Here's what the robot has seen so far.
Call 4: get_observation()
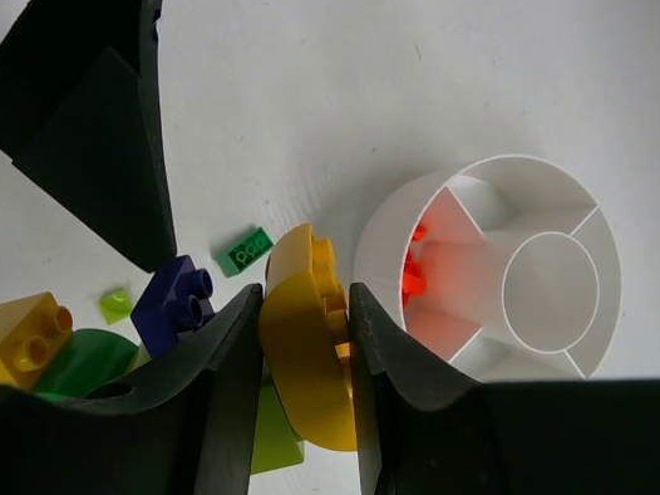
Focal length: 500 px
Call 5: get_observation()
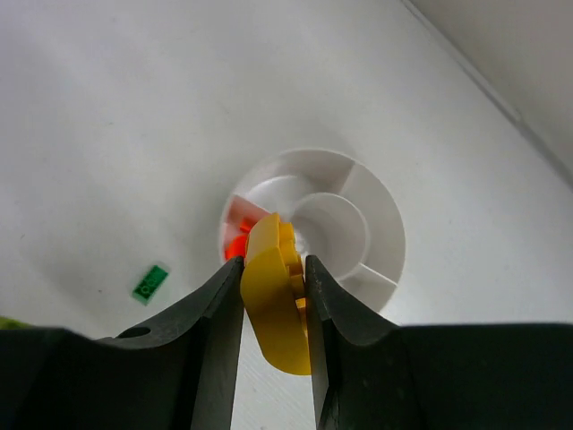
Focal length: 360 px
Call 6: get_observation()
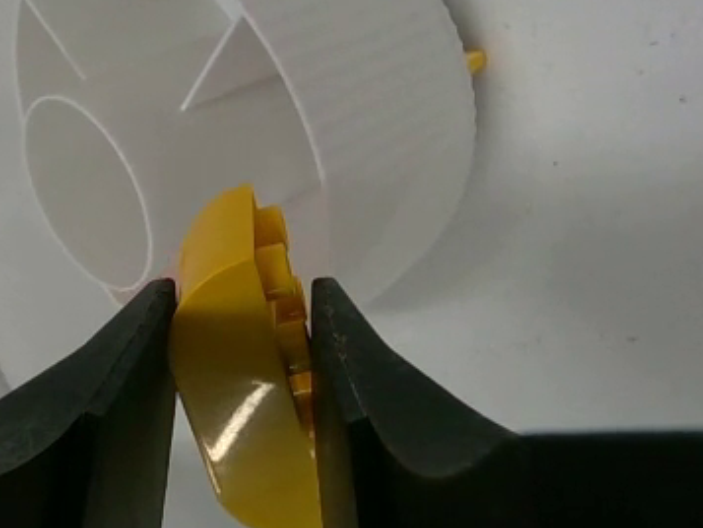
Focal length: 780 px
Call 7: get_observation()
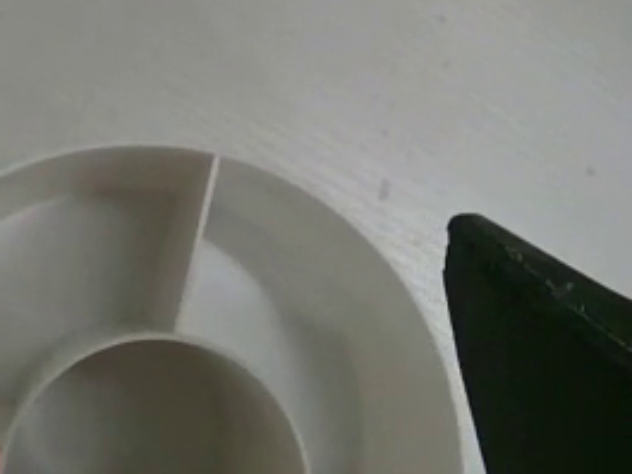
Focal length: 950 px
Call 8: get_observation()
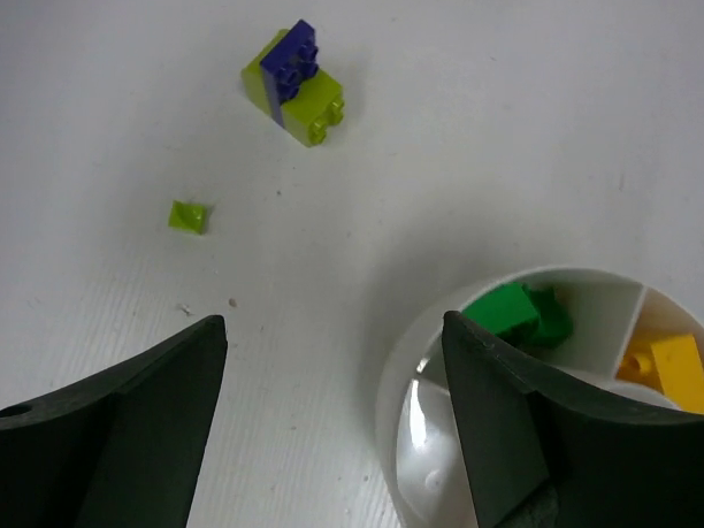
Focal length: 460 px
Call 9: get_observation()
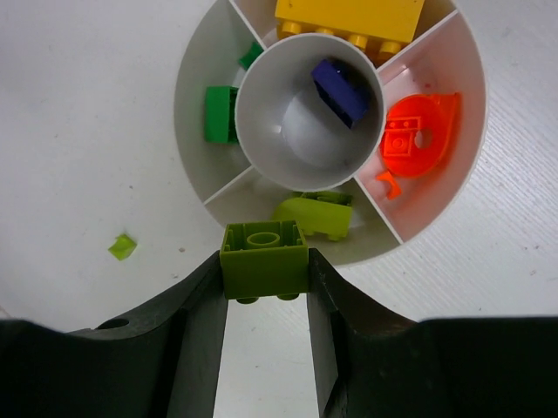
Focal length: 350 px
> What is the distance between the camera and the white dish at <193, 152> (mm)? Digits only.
193
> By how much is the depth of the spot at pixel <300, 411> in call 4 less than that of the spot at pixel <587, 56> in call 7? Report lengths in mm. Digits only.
216
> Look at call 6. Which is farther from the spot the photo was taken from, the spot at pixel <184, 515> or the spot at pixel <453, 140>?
spot at pixel <184, 515>
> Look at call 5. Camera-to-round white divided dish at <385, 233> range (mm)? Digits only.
300
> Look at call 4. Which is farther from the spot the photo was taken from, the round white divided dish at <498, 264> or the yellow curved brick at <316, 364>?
round white divided dish
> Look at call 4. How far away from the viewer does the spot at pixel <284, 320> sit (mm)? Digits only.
128
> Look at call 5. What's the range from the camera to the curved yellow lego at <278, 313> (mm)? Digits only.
132
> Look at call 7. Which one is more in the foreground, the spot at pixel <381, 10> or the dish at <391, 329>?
dish at <391, 329>
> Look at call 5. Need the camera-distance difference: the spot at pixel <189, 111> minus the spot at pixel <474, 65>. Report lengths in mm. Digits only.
-85
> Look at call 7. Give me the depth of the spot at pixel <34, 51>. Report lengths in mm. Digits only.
301
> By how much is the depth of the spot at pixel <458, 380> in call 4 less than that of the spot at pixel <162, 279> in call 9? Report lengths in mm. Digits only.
234
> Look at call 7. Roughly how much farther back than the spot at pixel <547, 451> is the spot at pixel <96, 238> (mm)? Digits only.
171
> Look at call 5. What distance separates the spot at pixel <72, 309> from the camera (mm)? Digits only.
314
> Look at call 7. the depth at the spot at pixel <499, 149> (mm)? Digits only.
343
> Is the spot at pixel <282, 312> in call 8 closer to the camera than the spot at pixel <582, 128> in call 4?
yes
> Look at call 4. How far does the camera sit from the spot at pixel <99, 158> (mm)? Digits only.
144
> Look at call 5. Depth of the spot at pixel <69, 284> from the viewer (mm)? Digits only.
317
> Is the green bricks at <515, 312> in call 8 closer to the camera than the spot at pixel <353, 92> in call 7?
yes
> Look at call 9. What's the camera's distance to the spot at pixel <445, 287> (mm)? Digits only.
257
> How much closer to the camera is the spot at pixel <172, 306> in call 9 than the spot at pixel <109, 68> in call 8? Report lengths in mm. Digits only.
189
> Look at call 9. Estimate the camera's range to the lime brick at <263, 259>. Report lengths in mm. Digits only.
124
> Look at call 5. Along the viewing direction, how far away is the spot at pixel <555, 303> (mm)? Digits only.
414
